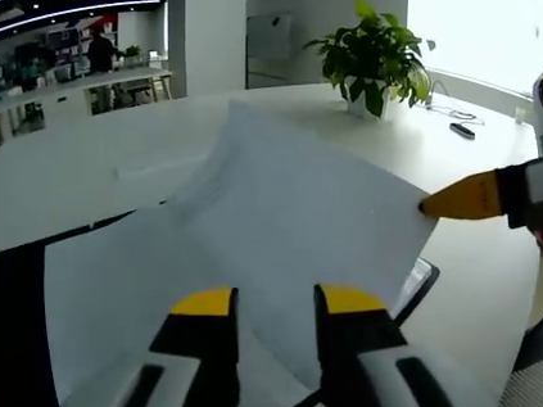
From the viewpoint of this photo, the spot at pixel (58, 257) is 0.8 ft away.
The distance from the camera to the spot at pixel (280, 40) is 9.4 ft.
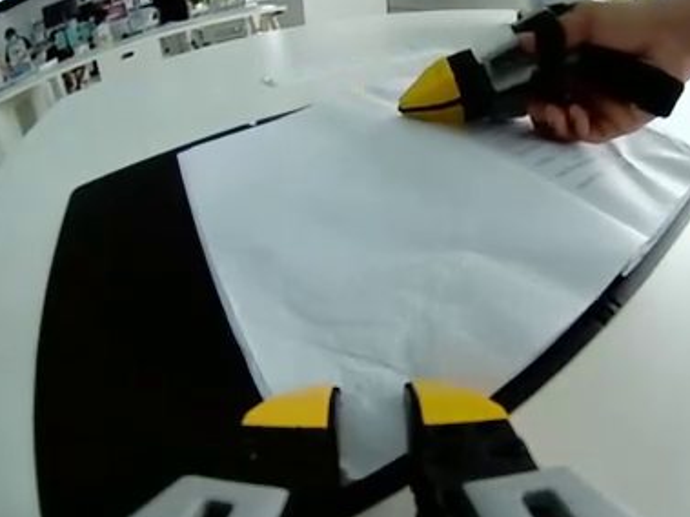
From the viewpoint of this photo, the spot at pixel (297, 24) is 8.2 ft away.
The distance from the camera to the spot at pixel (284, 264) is 0.6 ft.
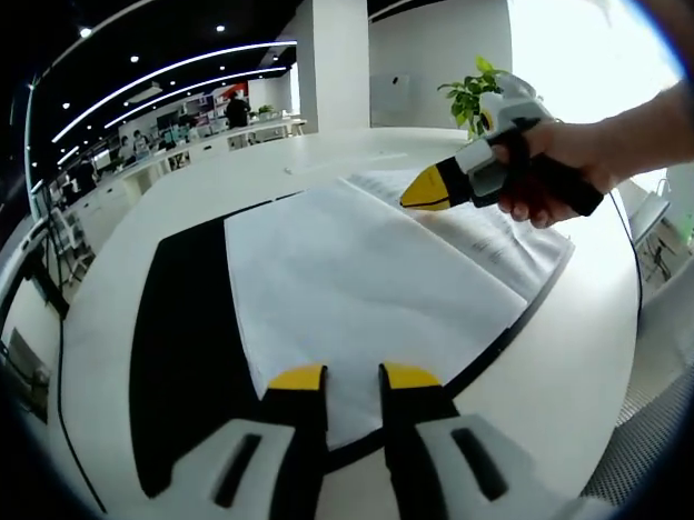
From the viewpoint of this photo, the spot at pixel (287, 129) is 10.3 ft away.
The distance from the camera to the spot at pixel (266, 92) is 16.3 ft.
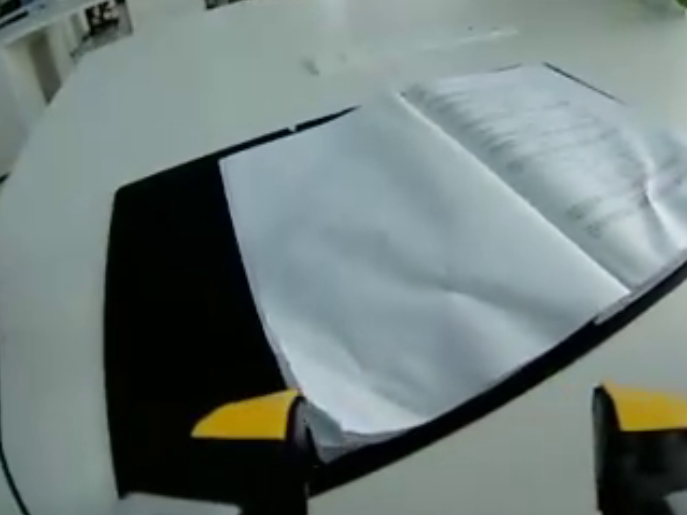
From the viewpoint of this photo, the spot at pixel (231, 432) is 0.3 ft away.
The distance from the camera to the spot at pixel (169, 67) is 2.1 ft.
